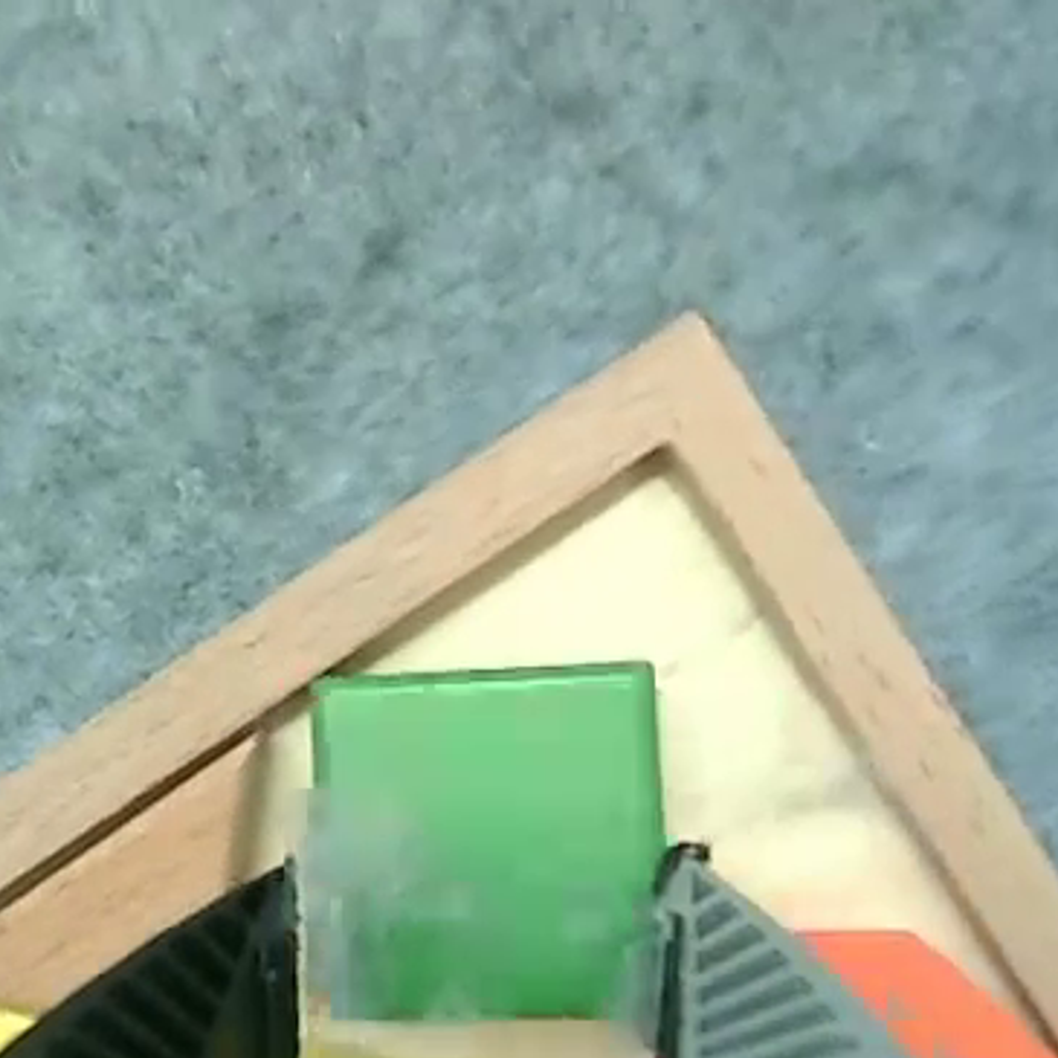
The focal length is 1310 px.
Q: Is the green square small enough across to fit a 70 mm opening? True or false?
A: True
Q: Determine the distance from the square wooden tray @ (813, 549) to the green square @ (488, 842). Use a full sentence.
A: The square wooden tray and the green square are 45 mm apart.
